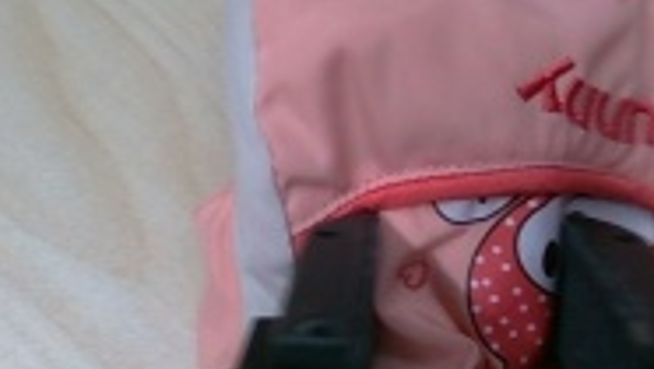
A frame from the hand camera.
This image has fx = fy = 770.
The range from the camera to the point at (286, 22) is 100 mm.
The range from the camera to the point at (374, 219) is 96 mm.
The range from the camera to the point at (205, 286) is 133 mm.
